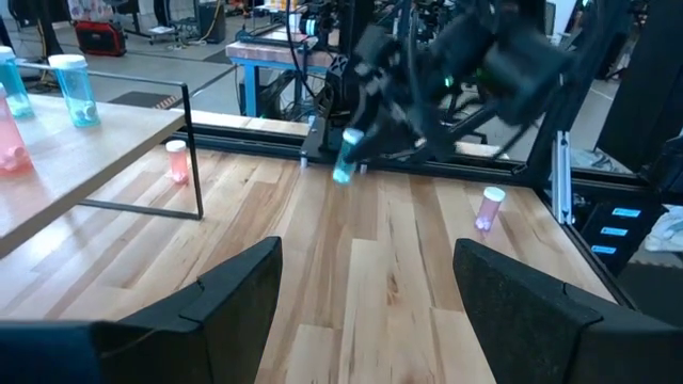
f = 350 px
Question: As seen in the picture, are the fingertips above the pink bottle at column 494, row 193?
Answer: no

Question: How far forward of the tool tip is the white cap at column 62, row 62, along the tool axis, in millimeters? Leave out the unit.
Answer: 234

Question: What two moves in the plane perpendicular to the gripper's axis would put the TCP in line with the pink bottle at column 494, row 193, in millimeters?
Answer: 197 right, 105 down

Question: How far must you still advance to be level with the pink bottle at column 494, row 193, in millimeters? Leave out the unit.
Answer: 351

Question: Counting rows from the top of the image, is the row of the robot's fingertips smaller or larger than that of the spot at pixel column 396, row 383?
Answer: smaller

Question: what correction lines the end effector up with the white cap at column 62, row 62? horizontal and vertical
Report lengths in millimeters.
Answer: 266 left, 63 up

